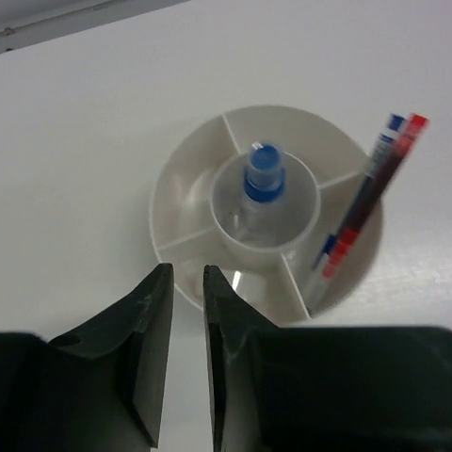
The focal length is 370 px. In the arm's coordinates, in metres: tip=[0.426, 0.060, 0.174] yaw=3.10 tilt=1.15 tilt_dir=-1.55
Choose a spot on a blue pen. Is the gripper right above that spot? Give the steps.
Blue pen: pixel (383, 145)
Spot straight below the gripper: (224, 301)
Error right in the picture ≈ 0.104 m
Error up in the picture ≈ 0.078 m
Picture right, in the arm's axes = (cos(yaw), sin(yaw)) = (cos(3.10), sin(3.10)) = (-0.999, 0.042)
Picture up, in the arm's axes = (-sin(yaw), cos(yaw)) = (-0.042, -0.999)
Move = error right · picture right + error up · picture up = 0.104 · (-0.999, 0.042) + 0.078 · (-0.042, -0.999) = (-0.107, -0.074) m
New position = tip + move = (0.426, 0.060) + (-0.107, -0.074) = (0.319, -0.014) m
Length of the move = √((-0.107)² + (-0.074)²) = 0.130 m
Lined up (within 0.02 m)? 0.130 ≥ 0.02, so no
